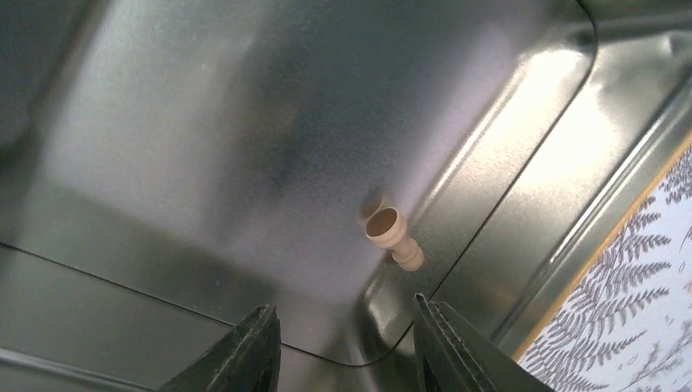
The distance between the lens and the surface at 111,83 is 110 mm.
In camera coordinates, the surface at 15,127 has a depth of 106 mm.
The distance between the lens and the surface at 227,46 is 114 mm.
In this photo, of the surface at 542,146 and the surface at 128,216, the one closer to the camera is the surface at 128,216.
